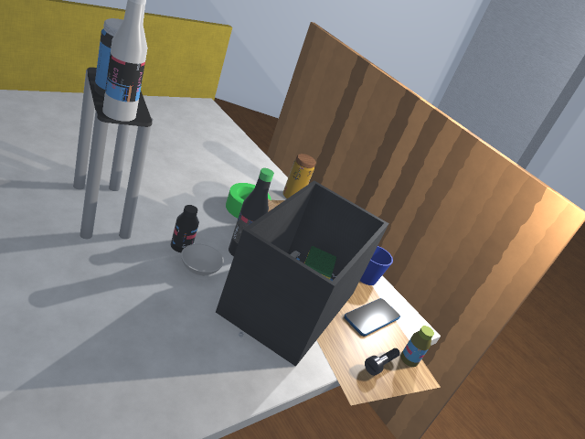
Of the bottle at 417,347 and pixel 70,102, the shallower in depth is the bottle at 417,347.
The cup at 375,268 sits 1.29 m from the camera.
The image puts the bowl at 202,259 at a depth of 1.21 m.
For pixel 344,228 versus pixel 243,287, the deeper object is pixel 344,228.
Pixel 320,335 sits 1.13 m from the camera.
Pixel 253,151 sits 1.72 m from the camera.
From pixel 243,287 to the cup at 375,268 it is 0.40 m.
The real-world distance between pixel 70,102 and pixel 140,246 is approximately 0.67 m.
